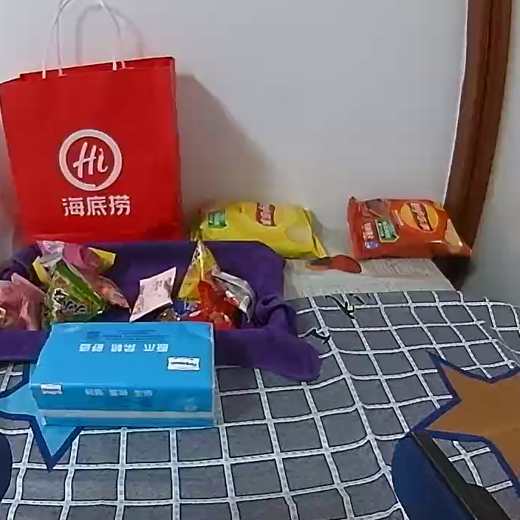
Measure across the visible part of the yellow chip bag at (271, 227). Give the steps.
True size ≈ 16.3 cm
Edge pixels: (204, 214), (316, 237)
Size in the image = √((316 - 204)² + (237 - 214)²) = 114 px
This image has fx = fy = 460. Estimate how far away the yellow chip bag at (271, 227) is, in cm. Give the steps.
Depth = focal length · true size / size in the image = 460 · 16.3 / 114 = 65.8 cm
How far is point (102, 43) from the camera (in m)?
0.557
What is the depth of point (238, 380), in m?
0.436
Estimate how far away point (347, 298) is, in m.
0.535
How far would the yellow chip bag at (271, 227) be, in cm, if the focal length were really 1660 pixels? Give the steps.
Depth = focal length · true size / size in the image = 1660 · 16.3 / 114 = 237.4 cm
